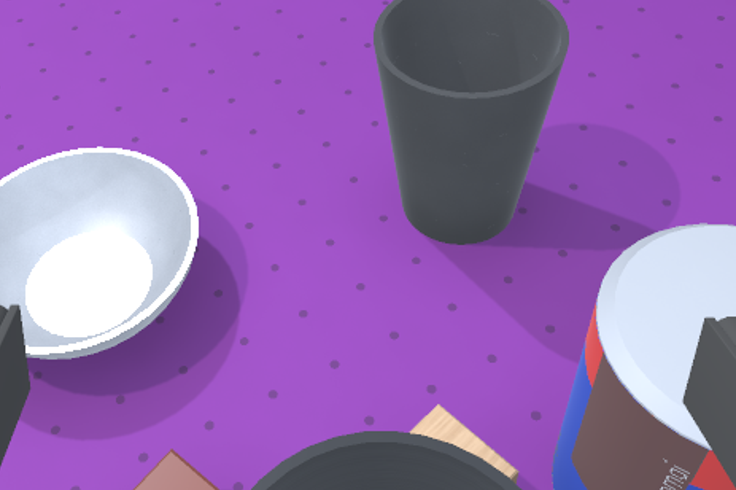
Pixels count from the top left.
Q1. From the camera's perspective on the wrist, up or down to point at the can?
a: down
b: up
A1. a

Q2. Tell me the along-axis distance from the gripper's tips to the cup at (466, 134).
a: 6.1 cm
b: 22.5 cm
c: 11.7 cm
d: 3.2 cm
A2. b

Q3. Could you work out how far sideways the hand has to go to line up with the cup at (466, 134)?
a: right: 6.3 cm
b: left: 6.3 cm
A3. a

